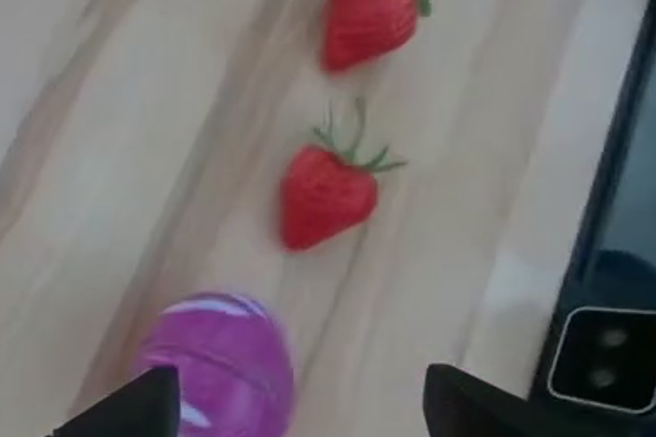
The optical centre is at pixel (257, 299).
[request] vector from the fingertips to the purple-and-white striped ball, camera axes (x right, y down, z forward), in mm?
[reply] (-21, -9, 37)
